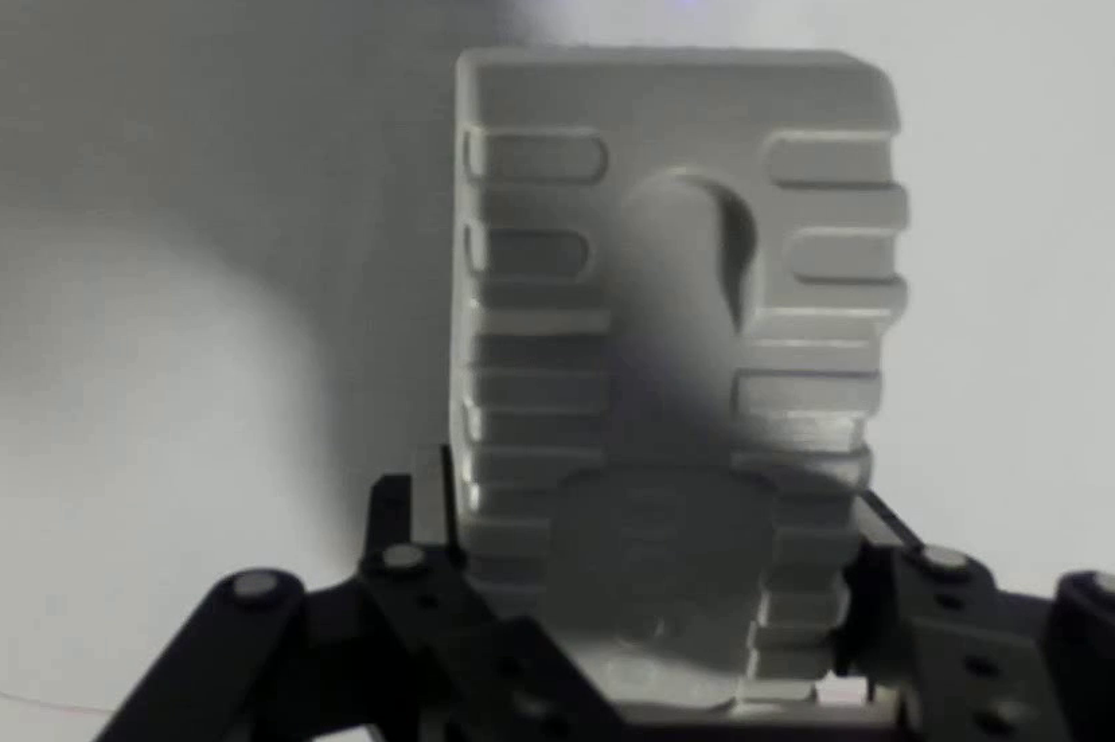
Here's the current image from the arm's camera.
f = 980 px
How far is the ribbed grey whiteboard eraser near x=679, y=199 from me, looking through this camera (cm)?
~11.8 centimetres
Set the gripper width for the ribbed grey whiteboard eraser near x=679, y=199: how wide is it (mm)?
~54 millimetres
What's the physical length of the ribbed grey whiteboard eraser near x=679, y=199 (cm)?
~8.9 centimetres
